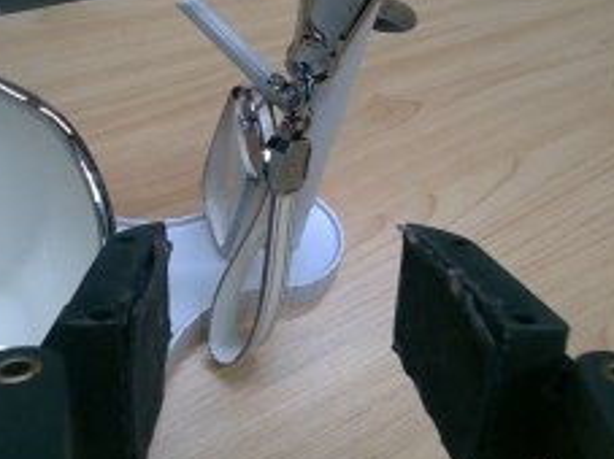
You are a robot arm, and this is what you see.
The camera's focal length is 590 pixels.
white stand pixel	(331, 90)
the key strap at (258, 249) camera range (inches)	8.1
